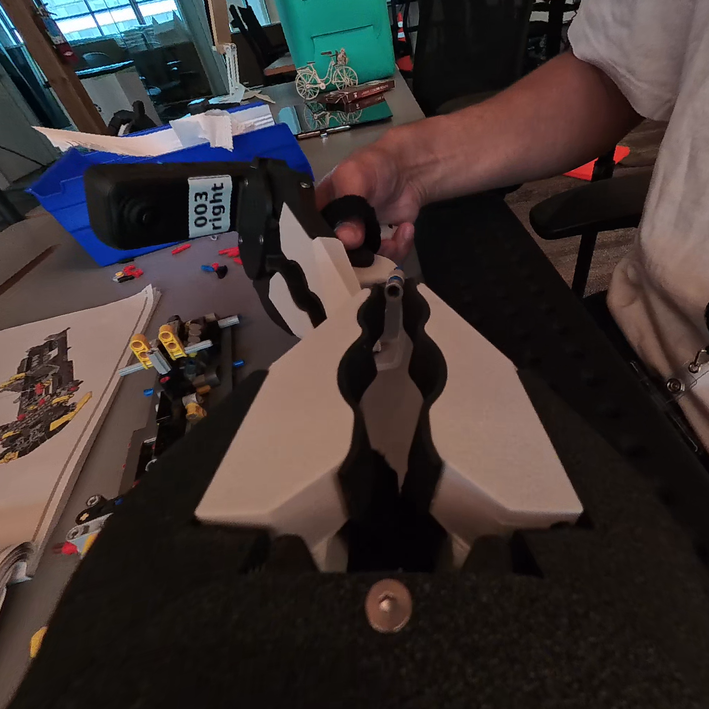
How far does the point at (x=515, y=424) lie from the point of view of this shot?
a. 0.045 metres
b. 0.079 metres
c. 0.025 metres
b
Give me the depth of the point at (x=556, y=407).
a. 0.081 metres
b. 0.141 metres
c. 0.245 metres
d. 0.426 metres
a
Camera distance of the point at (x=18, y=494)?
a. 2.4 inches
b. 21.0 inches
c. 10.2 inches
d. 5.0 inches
c
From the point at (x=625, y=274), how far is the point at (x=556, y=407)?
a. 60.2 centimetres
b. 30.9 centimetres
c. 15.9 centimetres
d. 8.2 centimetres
b
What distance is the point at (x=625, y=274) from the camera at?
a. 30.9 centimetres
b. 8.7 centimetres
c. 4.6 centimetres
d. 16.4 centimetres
a
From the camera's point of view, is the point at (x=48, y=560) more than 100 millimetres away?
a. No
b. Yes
b
